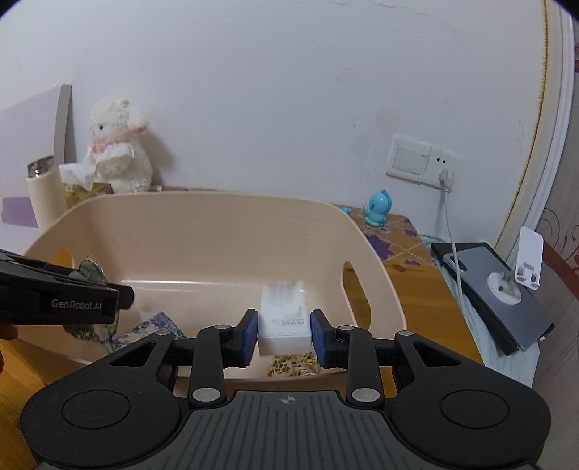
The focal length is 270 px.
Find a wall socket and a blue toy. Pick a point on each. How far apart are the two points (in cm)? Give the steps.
Wall socket: pixel (423, 160), depth ~ 50.4 cm
Blue toy: pixel (377, 207), depth ~ 49.3 cm
Difference in the image plane ~ 16.2 cm
Depth difference = 50.4 - 49.3 = 1.1 cm
Total distance = sqrt(difference in the image plane**2 + depth difference**2) = sqrt(16.2**2 + 1.1**2) = 16.2 cm
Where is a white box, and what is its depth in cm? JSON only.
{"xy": [283, 317], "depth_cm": 13.5}
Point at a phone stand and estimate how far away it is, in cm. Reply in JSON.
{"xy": [506, 285], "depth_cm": 44.1}
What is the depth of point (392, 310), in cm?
16.3
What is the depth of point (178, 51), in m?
0.399
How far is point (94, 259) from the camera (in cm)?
25.7
